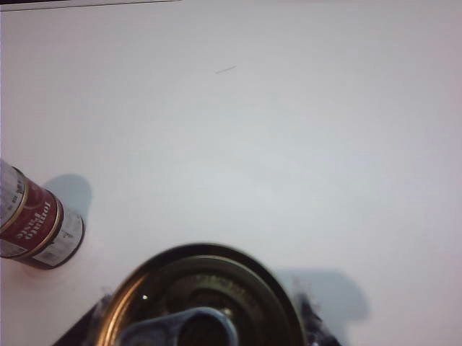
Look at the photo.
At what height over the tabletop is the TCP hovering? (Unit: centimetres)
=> 14.0 centimetres
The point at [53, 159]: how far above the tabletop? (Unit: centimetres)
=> 0.0 centimetres
